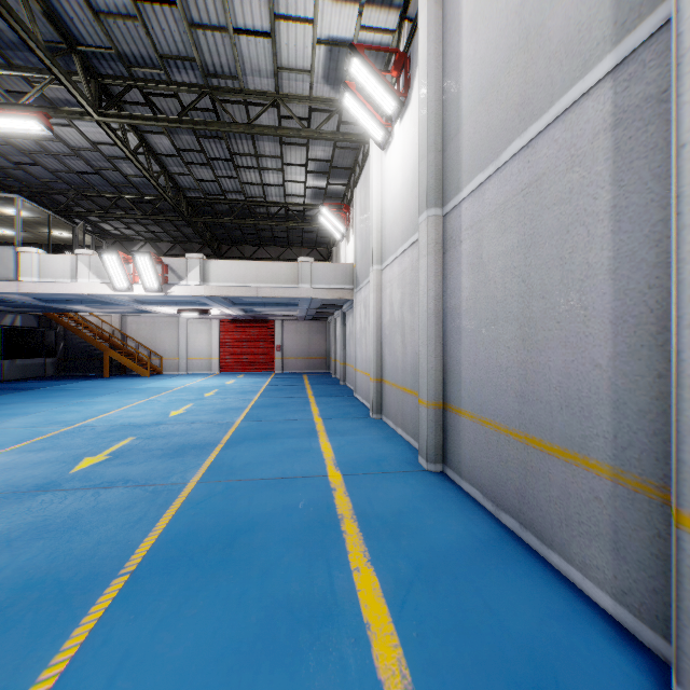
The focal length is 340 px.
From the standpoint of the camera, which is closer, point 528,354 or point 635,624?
point 635,624

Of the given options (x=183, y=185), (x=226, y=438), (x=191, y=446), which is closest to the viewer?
(x=191, y=446)

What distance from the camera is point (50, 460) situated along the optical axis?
590cm

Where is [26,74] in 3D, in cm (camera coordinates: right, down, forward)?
(-829, -703, 898)

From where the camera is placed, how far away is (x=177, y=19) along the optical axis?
764 cm

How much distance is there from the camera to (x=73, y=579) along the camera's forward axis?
2.92 metres

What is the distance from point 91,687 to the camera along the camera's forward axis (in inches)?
78.7

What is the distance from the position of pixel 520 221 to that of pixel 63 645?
5.07 m

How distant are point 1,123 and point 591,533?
14.3 metres

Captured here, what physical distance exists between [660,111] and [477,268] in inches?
90.3

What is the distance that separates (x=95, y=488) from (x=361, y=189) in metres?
11.2

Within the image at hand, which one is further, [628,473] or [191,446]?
[191,446]

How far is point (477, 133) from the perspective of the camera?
440cm

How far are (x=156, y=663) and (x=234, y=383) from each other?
16375 millimetres

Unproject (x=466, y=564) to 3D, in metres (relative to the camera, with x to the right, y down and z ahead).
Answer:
(1.10, 1.98, 3.12)

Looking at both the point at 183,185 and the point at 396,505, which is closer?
the point at 396,505

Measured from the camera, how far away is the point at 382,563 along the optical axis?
3135 millimetres

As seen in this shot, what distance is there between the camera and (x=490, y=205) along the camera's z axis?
4.11 meters

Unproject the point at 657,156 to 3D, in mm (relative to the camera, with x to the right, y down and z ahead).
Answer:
(1998, -1205, 2209)

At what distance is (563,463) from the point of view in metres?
2.98

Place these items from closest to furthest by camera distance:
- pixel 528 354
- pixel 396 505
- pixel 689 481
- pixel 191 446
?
pixel 689 481
pixel 528 354
pixel 396 505
pixel 191 446

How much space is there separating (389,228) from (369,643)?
26.0 ft

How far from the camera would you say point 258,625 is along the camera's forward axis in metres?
2.44
